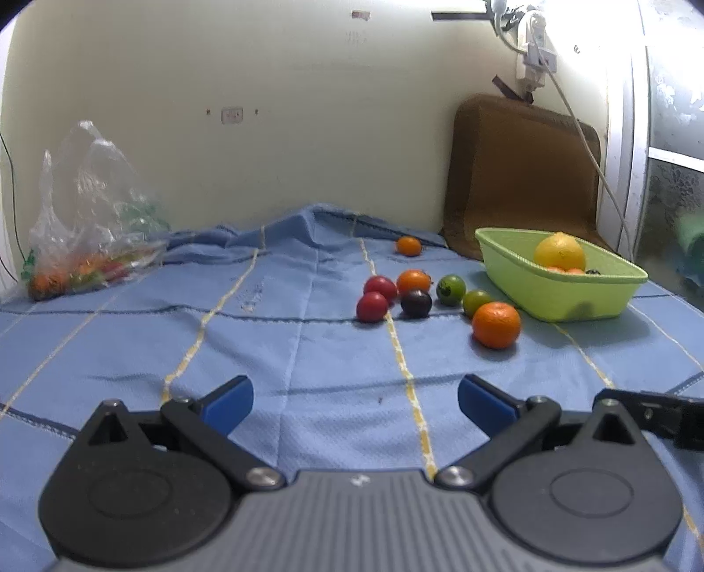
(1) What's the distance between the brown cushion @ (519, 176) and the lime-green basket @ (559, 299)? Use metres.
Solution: Just about 0.340 metres.
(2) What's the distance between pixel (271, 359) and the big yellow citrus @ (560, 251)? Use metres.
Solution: Just about 0.312 metres.
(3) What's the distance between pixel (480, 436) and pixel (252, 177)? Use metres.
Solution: Just about 0.464 metres.
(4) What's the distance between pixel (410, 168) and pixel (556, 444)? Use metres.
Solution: Just about 0.491 metres.
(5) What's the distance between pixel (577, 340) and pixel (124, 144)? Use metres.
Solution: Just about 0.662 metres.
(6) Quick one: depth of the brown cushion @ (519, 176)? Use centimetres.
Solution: The brown cushion @ (519, 176) sits about 49.6 centimetres away.
